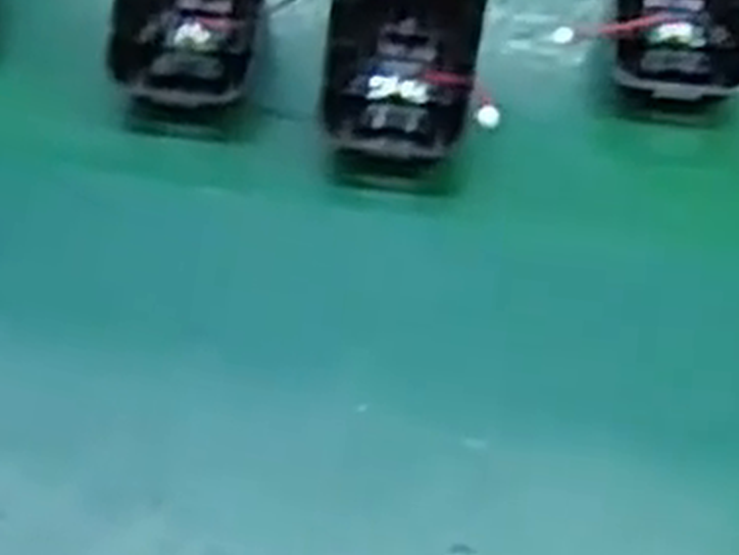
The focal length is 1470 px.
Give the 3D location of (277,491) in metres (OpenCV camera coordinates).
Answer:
(-0.022, 0.052, 0.361)

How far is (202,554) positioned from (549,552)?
82 mm

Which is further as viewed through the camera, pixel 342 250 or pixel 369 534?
pixel 342 250

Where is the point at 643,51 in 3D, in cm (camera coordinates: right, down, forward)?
(8.3, -6.8, 44.1)

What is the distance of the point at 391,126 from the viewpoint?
42.4cm

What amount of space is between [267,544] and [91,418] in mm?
56

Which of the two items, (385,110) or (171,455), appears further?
(385,110)

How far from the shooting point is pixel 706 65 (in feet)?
1.439

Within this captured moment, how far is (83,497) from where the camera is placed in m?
0.358

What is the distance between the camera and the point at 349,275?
0.405 meters

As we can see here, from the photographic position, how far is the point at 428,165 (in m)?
0.420

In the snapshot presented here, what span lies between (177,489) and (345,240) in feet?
0.295

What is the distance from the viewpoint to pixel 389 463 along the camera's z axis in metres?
0.366

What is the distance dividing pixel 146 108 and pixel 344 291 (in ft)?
0.271

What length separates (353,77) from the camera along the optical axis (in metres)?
0.420

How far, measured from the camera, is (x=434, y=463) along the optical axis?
0.367 m

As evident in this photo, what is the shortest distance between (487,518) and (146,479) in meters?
0.083

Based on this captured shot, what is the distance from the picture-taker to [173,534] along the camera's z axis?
354 mm

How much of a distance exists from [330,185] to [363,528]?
0.112 m

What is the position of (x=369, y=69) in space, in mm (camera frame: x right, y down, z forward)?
(0, -60, 426)
